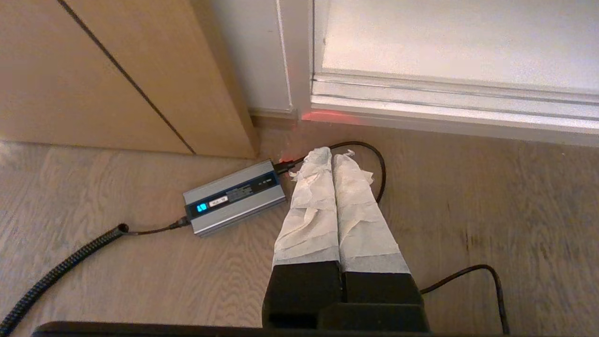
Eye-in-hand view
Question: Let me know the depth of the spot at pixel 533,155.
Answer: about 77.7 cm

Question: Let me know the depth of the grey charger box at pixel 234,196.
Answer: about 70.5 cm

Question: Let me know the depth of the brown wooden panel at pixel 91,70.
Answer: about 48.8 cm

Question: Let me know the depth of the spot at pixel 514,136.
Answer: about 78.3 cm

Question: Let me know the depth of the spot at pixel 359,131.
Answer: about 81.5 cm

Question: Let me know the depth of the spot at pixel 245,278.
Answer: about 68.9 cm

